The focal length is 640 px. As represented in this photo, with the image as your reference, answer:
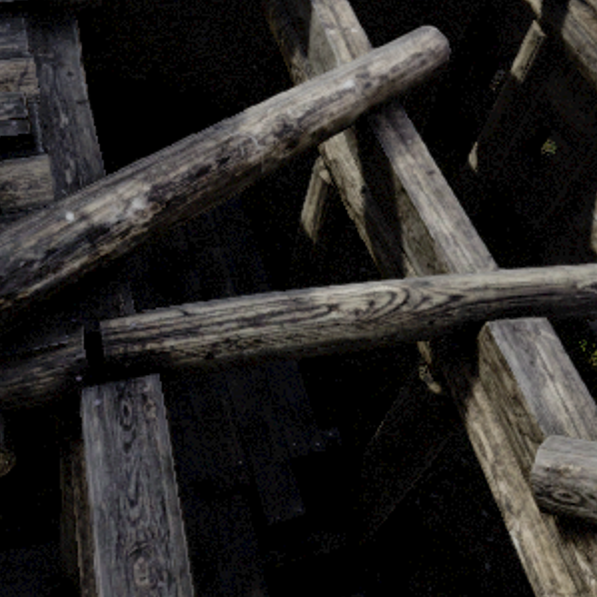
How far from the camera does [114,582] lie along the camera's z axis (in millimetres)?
2806

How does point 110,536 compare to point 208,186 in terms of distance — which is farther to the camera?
point 208,186

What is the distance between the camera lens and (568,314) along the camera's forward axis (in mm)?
4484

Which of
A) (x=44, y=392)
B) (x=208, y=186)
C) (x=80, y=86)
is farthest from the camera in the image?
(x=80, y=86)

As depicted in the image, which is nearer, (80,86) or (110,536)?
(110,536)

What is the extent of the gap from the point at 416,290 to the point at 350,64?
2057mm

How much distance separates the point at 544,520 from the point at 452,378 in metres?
1.17

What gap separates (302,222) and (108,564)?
14.5 ft

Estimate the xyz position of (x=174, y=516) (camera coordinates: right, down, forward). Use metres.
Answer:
(-0.56, 1.02, 2.99)

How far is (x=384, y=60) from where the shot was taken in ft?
17.0

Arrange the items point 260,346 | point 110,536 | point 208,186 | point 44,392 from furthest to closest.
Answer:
1. point 208,186
2. point 260,346
3. point 44,392
4. point 110,536

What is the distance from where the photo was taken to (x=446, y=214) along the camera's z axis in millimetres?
4725

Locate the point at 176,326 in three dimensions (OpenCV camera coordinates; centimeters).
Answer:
(-63, 16, 352)

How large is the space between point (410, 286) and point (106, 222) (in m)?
1.83

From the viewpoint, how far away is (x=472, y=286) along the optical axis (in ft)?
13.9

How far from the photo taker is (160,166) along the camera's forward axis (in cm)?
382

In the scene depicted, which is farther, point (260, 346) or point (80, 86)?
point (80, 86)

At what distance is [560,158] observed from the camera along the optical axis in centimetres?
1246

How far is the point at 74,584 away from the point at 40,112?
3.59 meters

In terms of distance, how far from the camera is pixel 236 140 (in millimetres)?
4132

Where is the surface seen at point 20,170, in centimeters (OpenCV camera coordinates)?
(-165, -76, 418)

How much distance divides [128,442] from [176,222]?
134cm

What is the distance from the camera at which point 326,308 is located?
3.79 meters
